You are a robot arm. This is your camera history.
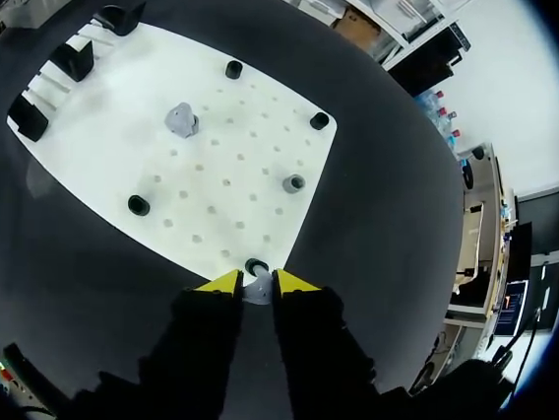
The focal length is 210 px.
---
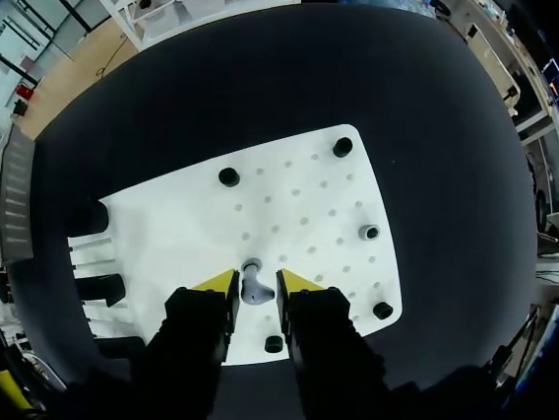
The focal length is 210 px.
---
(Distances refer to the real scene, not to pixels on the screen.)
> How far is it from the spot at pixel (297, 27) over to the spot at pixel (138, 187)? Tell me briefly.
Roughly 22.6 cm.
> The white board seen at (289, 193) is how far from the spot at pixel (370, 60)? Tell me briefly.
Around 16.2 cm, point to point.
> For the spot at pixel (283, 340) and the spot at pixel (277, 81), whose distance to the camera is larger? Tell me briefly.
The spot at pixel (277, 81) lies farther out.
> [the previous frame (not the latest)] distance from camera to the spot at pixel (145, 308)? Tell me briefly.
About 10.5 cm from the camera.
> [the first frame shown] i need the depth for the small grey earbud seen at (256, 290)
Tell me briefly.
I'd estimate 9.5 cm.
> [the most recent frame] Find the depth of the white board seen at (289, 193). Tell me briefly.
Close to 13.8 cm.
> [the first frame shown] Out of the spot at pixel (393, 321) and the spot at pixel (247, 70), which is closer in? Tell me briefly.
That's the spot at pixel (247, 70).
